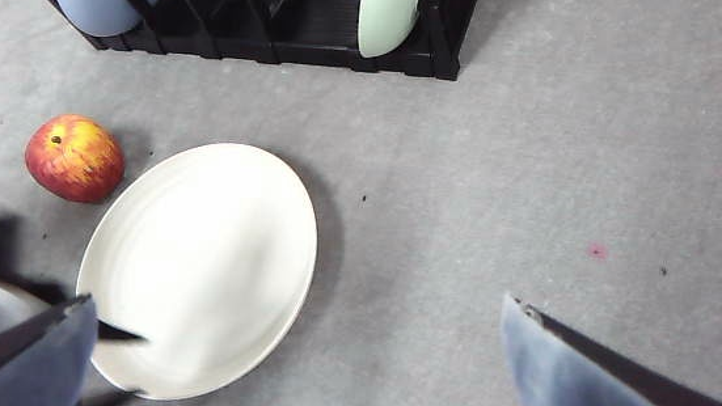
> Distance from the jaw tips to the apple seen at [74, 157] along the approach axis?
about 35.0 centimeters
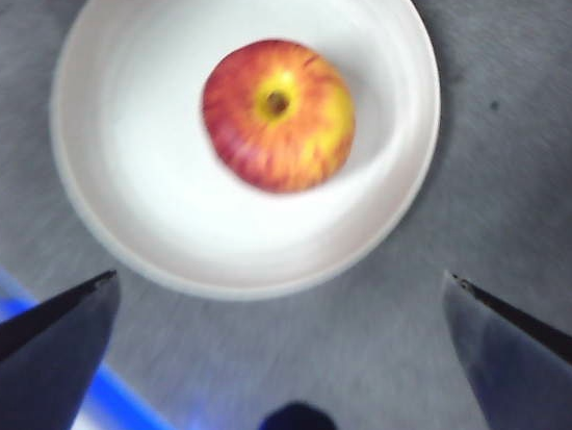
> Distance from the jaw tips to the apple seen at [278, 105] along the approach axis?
about 8.3 centimeters
